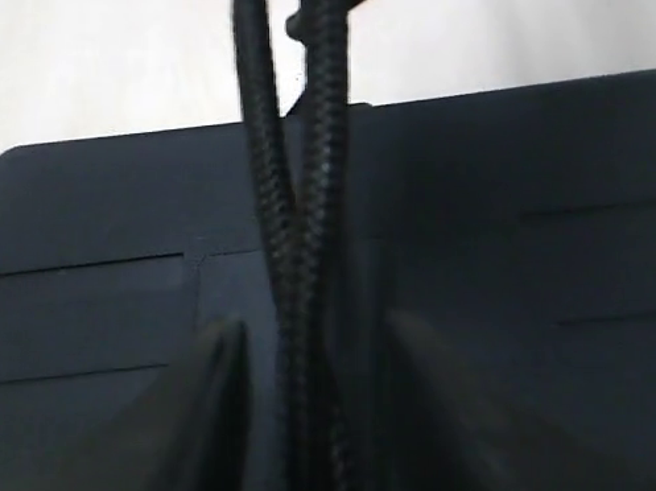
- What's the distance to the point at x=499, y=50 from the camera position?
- 33.9 cm.
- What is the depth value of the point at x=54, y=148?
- 24.5 cm.
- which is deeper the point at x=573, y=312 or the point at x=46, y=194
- The point at x=46, y=194.
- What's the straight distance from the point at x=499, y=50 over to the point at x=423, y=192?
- 16.3 cm.
